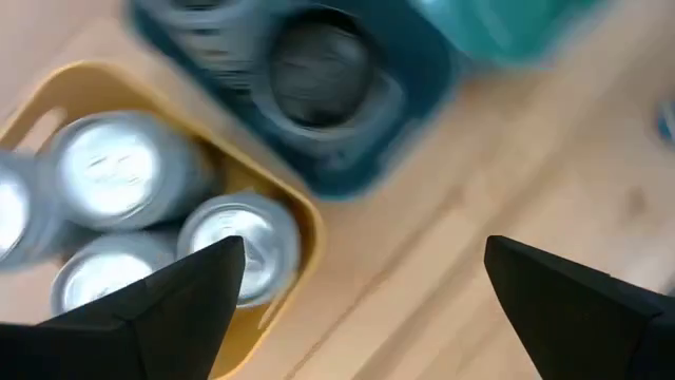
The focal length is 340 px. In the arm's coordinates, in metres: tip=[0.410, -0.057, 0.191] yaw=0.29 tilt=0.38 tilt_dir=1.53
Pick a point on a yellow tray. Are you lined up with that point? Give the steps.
Yellow tray: pixel (88, 89)
Going straight down, the gripper lands at: (325, 216)
Offset right in the image: about -0.165 m
Offset up in the image: about 0.092 m
Image right, in the arm's axes = (cos(yaw), sin(yaw)) = (cos(0.29), sin(0.29)) = (0.958, 0.286)
Image up, in the arm's axes = (-sin(yaw), cos(yaw)) = (-0.286, 0.958)
Move = offset right * image right + offset up * image up = -0.165 * (0.958, 0.286) + 0.092 * (-0.286, 0.958) = (-0.184, 0.041) m
New position = tip + move = (0.410, -0.057) + (-0.184, 0.041) = (0.226, -0.016) m
Length of the move = sqrt((-0.184)^2 + 0.041^2) = 0.189 m
Lined up (within 0.02 m)? 0.189 >= 0.02, so no
